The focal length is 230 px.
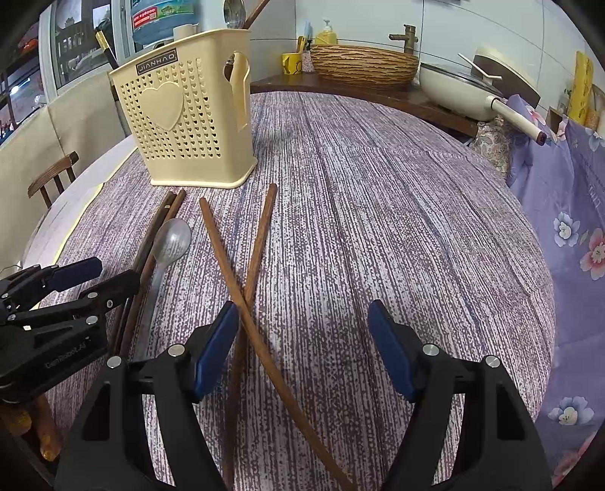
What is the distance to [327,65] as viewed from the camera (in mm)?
567

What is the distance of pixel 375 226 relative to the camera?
185mm

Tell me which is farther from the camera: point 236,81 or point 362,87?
point 362,87

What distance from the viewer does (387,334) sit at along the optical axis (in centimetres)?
8.6

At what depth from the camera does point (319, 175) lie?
232mm

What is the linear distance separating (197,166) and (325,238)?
14.7 centimetres

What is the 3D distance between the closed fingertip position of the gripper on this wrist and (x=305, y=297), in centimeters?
1.5

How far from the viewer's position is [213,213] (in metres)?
0.197

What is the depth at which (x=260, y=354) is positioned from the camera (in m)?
0.118

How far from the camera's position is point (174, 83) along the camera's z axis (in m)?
0.138

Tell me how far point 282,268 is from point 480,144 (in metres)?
0.676

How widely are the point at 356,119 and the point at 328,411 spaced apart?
0.417 m

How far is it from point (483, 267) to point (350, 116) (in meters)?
0.342

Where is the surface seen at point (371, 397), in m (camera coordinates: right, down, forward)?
(0.037, 0.082, 0.101)

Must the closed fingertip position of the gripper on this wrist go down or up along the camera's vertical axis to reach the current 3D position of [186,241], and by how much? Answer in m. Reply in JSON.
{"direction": "up", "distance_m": 0.038}

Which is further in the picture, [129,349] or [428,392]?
[129,349]

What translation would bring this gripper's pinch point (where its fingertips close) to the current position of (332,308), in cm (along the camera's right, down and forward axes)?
(1.7, 0.3, 0.9)

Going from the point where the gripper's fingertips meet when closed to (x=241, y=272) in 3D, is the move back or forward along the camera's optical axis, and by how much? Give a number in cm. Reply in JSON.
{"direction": "forward", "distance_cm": 2.7}

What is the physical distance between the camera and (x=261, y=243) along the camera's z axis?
16.7 centimetres

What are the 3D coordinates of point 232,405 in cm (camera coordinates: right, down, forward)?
(-3.8, 8.6, 9.8)

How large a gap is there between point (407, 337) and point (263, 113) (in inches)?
17.01

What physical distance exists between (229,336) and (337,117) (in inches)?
15.30

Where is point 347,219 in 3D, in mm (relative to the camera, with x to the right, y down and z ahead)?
(37, -20, 190)

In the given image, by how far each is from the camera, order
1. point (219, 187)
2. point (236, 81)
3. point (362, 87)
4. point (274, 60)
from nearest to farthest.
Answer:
point (236, 81) → point (219, 187) → point (362, 87) → point (274, 60)

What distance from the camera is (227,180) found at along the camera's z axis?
219 millimetres

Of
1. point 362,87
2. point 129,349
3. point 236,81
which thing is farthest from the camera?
point 362,87

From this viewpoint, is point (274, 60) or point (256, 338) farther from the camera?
point (274, 60)
